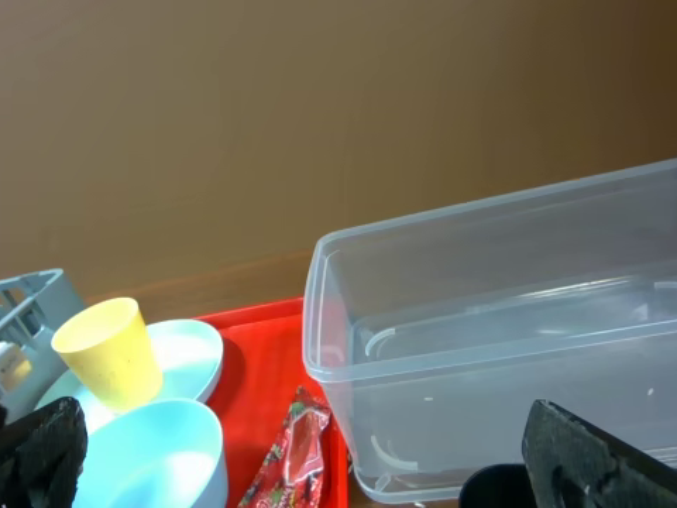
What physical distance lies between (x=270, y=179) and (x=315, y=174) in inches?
2.35

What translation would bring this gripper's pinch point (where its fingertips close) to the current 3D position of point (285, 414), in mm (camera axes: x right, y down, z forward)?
(-35, 92, 265)

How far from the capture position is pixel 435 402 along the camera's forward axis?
255 millimetres

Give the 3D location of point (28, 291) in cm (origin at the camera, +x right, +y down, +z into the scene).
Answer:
(-36.6, 4.4, 51.3)

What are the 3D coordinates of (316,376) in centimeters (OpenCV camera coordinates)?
(-1.2, 6.5, 24.3)

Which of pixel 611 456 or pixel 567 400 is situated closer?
pixel 611 456

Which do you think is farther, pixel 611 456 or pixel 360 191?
pixel 360 191

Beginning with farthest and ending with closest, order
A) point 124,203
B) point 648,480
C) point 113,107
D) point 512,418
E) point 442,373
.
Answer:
point 124,203
point 113,107
point 512,418
point 442,373
point 648,480

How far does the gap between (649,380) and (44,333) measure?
0.501m

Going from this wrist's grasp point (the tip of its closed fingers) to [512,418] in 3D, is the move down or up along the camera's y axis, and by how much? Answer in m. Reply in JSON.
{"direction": "down", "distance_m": 0.056}

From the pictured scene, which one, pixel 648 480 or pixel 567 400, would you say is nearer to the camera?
pixel 648 480

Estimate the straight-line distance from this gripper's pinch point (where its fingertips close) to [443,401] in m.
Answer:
0.178

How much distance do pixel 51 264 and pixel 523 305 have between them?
637mm

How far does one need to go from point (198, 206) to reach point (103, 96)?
0.179m

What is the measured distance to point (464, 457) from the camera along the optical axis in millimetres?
278

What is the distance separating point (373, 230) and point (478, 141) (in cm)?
26.8

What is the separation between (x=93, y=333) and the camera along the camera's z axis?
37.4cm

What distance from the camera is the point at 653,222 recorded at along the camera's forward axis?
0.374 metres

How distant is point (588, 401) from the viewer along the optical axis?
25.1 cm

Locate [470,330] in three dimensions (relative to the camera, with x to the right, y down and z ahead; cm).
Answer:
(11.1, 6.5, 39.8)

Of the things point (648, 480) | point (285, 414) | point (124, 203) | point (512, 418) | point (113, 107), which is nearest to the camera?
point (648, 480)

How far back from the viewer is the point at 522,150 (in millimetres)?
578

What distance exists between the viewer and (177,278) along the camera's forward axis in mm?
646

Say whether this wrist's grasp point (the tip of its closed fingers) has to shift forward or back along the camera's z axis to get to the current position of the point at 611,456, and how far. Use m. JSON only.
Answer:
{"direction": "back", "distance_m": 0.022}

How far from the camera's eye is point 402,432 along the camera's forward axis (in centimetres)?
27.2

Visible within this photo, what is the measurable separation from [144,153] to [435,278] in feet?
1.344

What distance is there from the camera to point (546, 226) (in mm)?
379
